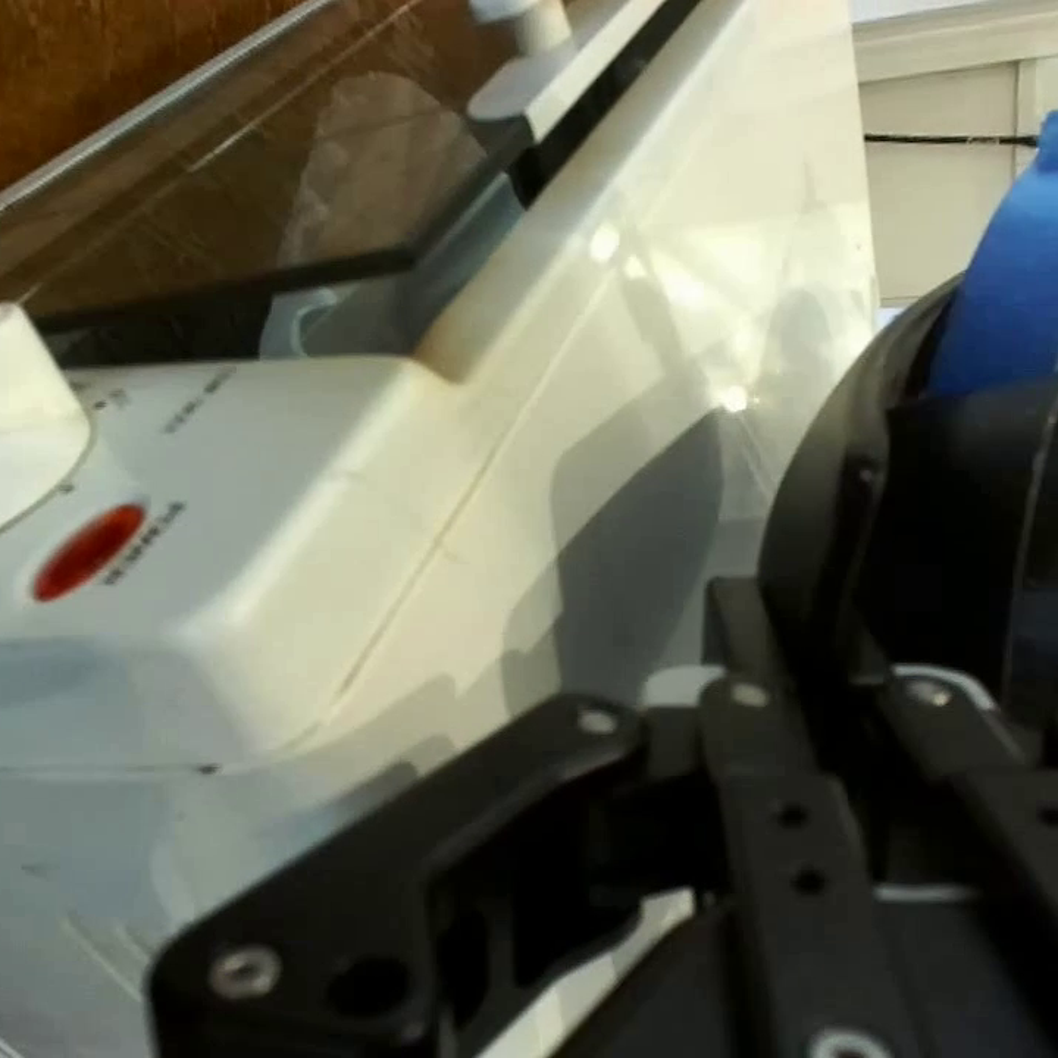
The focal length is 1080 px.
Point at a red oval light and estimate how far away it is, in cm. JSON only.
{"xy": [99, 541], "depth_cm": 12.7}
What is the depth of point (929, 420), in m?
0.163
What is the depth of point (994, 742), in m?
0.118
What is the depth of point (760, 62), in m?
0.271
